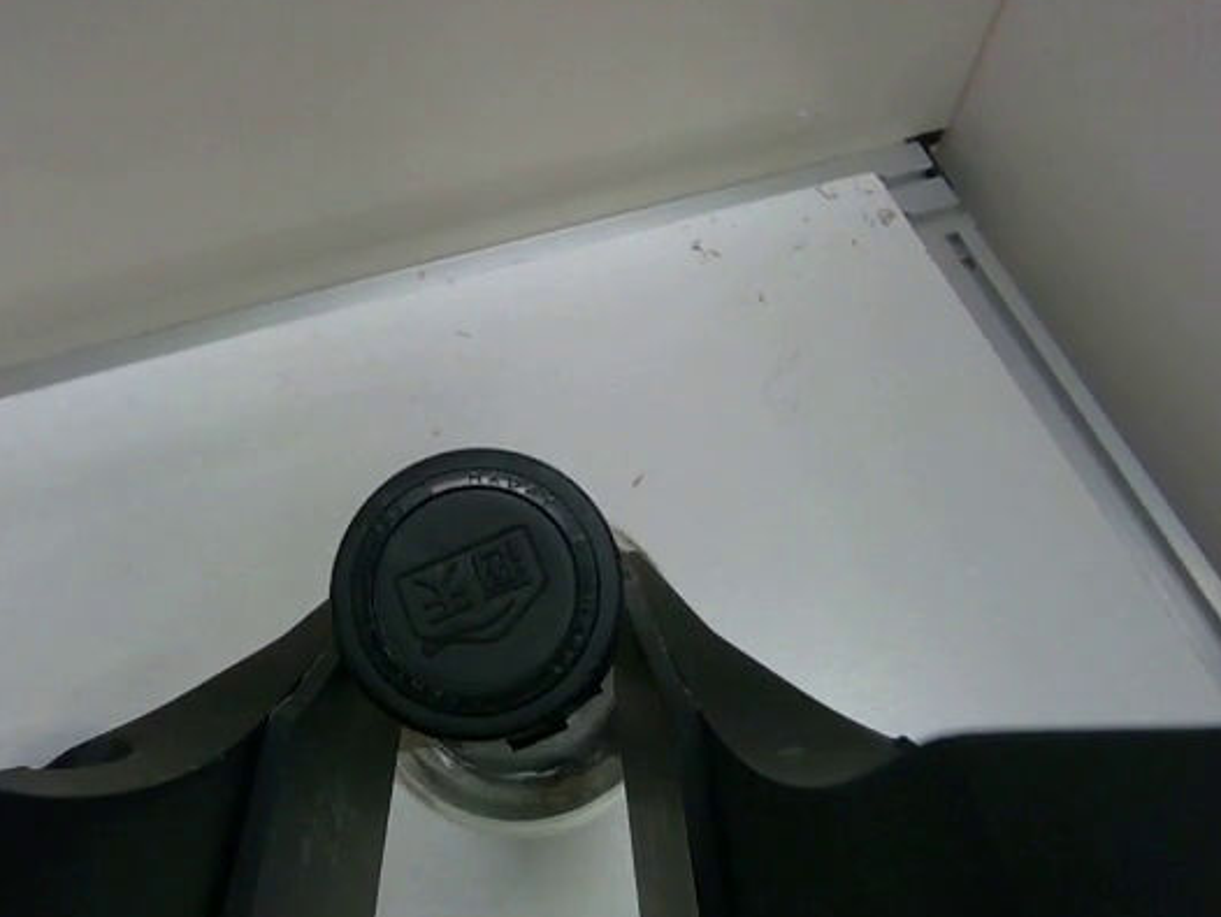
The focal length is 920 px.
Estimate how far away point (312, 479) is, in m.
0.42
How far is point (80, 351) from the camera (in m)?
0.46
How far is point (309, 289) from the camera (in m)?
0.48
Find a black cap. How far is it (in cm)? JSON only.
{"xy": [477, 583], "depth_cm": 10.1}
